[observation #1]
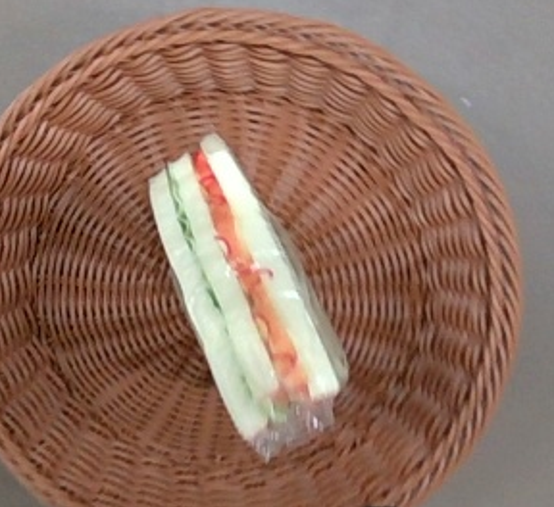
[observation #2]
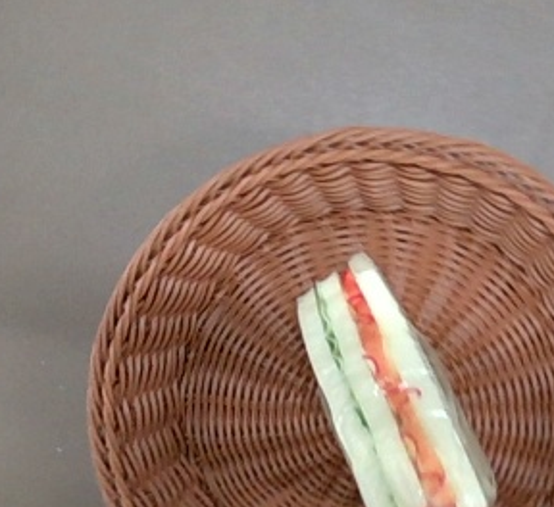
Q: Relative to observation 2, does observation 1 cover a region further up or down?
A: Down.
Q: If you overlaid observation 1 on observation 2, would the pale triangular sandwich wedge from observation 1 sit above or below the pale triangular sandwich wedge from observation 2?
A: Above.
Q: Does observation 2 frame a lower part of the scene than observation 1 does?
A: No.
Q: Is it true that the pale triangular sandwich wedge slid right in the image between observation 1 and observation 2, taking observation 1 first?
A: Yes.
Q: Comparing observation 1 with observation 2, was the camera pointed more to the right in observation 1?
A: Yes.
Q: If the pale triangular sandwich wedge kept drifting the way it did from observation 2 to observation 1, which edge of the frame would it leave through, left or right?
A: Left.
